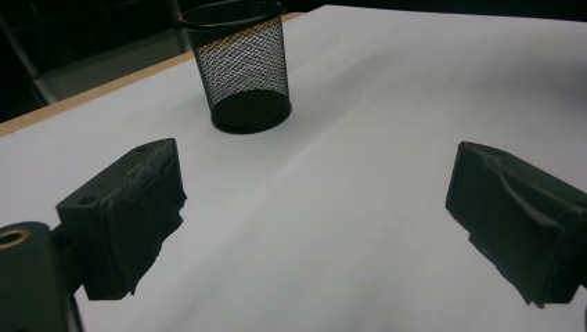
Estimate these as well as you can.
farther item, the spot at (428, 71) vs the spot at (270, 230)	the spot at (428, 71)
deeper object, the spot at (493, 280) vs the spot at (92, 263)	the spot at (493, 280)
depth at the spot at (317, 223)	19.5 cm
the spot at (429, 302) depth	14.9 cm
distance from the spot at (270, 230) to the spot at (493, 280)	12.6 cm
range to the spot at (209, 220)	20.5 cm
